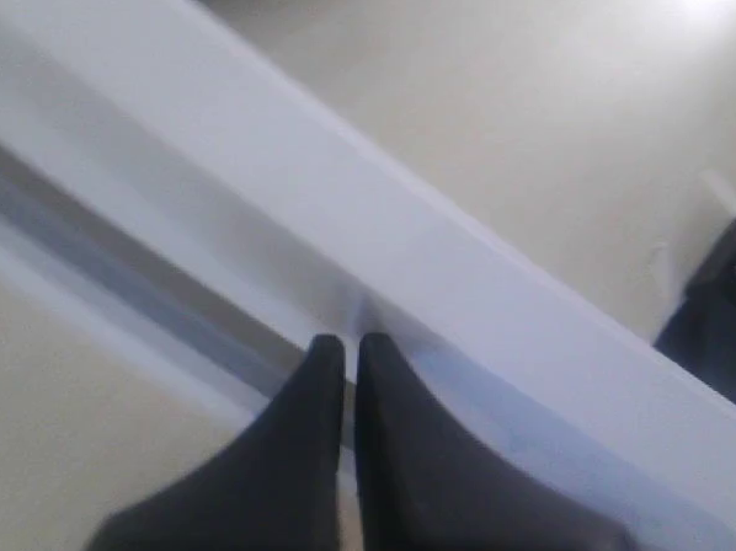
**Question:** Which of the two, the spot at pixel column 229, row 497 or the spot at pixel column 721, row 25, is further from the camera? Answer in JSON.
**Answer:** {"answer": "spot at pixel column 721, row 25"}

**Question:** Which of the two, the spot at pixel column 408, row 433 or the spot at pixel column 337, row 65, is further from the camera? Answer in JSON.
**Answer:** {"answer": "spot at pixel column 337, row 65"}

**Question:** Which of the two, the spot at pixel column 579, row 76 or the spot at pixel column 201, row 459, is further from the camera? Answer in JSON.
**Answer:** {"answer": "spot at pixel column 579, row 76"}

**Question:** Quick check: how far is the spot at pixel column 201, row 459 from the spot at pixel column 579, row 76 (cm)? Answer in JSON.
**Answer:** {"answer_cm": 44.1}

